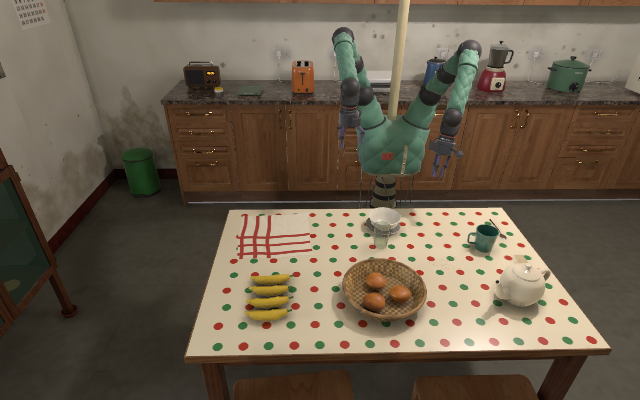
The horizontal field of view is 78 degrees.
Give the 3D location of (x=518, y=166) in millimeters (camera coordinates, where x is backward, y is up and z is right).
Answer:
(-3134, 267, 1585)

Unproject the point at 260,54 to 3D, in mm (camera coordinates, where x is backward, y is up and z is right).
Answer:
(-3099, 1149, -470)

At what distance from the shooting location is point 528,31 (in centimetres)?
306.8

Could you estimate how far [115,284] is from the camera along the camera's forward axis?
8.123 ft

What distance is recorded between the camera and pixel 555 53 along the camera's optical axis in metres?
3.162

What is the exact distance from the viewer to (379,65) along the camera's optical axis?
317.1 centimetres

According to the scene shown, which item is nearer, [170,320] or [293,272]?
[293,272]

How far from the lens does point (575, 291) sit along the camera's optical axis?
97.01 inches

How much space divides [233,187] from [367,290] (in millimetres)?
2005

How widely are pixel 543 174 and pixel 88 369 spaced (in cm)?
337.4

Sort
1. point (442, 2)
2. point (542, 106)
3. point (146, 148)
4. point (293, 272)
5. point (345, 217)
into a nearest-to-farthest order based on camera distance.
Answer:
point (293, 272) < point (345, 217) < point (442, 2) < point (542, 106) < point (146, 148)

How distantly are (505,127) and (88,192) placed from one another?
3.309 metres

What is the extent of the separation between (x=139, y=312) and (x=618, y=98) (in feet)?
11.714

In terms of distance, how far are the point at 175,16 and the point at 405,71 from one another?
1.828 m

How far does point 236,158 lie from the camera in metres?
3.019

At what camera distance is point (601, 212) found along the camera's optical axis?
3237mm

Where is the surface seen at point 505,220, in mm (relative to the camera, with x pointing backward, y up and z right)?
(-1783, -93, 843)

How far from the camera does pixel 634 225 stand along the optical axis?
308.3cm

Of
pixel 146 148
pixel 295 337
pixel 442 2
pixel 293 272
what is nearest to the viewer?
pixel 295 337

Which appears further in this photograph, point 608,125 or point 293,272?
point 608,125

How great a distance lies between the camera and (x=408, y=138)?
2.091 metres

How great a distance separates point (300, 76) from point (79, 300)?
6.641ft

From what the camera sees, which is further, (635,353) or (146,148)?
(146,148)
